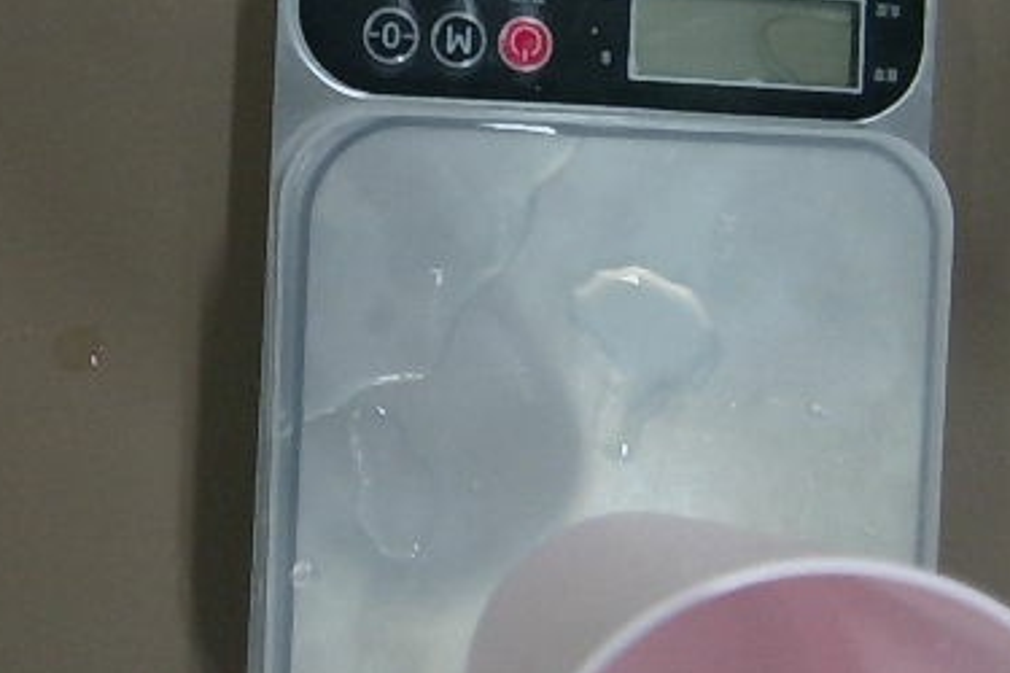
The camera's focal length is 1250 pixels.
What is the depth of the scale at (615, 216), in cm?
26.4
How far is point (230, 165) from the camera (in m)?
0.278
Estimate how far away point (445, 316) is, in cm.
24.9
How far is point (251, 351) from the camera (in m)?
0.280
